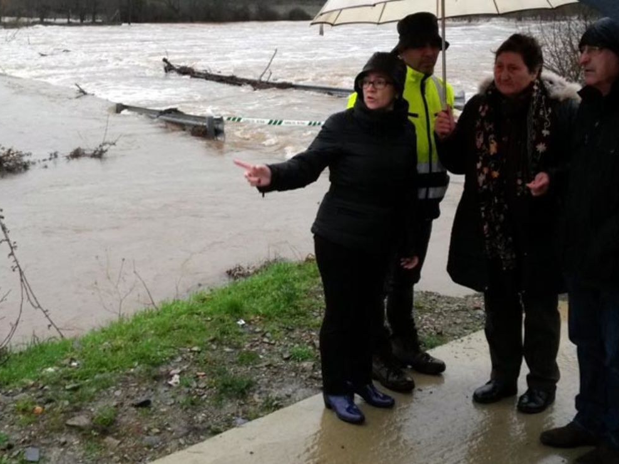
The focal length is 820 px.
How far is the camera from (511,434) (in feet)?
12.8

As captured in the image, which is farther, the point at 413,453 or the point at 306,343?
the point at 306,343

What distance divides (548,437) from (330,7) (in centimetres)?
245

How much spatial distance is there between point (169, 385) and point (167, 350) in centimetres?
42

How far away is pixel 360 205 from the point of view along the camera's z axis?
3.81m

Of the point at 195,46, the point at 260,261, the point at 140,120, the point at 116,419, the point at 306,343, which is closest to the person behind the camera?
the point at 116,419

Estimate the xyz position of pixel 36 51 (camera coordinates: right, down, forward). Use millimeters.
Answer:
(-15043, -9920, 45017)

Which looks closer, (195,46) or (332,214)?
(332,214)

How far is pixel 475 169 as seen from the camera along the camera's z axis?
3911mm

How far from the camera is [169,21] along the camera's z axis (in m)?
72.1

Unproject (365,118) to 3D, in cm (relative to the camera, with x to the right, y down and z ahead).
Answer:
(26, -52, 375)

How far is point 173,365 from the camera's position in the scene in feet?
15.2

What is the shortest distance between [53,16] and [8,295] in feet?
231

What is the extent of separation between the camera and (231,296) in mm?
6102

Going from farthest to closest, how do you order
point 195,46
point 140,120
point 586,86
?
point 195,46, point 140,120, point 586,86

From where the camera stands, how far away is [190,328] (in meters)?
5.26

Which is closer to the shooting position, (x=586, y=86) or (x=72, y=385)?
(x=586, y=86)

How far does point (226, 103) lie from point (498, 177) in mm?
22228

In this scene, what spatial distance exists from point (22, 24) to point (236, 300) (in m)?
67.8

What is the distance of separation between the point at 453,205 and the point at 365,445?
8.84 metres

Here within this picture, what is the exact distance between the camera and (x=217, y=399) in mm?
4278

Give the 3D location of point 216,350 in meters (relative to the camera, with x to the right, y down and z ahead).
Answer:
(-0.55, 0.71, 4.88)

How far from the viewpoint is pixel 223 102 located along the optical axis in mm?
25753
